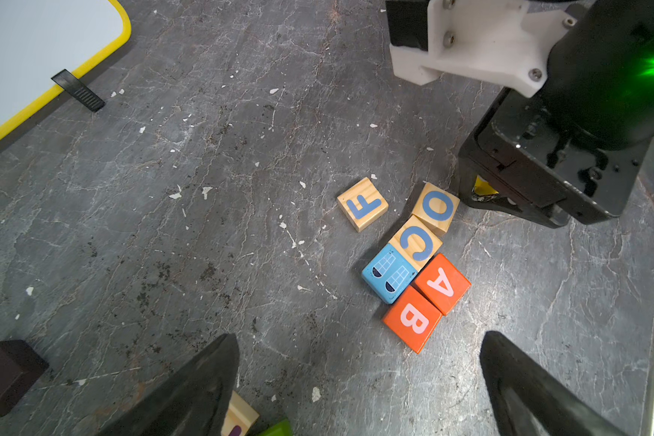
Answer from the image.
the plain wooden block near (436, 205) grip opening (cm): 3.0
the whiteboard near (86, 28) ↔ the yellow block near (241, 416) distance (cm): 32.1
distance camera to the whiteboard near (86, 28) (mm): 220
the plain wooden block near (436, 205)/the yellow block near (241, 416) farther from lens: plain wooden block
